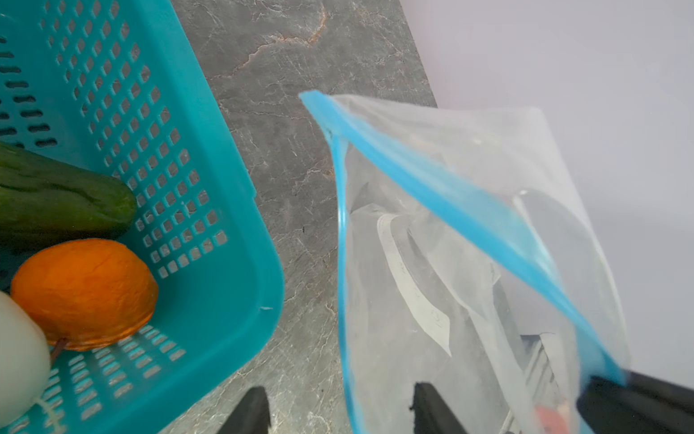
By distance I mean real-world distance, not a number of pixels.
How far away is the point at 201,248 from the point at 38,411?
0.282ft

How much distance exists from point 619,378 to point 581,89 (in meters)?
0.53

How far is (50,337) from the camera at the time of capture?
13.5cm

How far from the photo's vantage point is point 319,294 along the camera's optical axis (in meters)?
0.29

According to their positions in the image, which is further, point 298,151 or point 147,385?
point 298,151

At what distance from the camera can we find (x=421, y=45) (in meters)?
0.60

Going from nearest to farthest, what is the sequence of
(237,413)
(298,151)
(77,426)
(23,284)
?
(237,413) < (77,426) < (23,284) < (298,151)

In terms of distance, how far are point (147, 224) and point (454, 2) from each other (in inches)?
23.81

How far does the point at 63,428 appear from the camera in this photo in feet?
0.32

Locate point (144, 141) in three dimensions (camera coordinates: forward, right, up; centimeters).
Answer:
(16.4, -11.2, 3.8)

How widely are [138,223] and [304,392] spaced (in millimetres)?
179

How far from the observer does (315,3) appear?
0.40m

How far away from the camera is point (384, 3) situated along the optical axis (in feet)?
1.72

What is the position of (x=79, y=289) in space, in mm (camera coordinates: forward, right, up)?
(131, -122, -31)

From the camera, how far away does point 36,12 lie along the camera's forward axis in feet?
0.59

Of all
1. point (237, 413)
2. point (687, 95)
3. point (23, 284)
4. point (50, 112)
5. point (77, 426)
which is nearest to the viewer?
point (237, 413)

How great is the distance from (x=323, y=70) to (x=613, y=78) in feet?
1.38

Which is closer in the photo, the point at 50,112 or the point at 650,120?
the point at 50,112

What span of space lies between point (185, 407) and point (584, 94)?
2.004 feet

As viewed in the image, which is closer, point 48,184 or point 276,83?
point 48,184

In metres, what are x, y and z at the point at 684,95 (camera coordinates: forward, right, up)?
(0.421, 0.443, 0.148)

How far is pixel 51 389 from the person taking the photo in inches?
4.89

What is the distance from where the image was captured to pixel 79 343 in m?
0.14
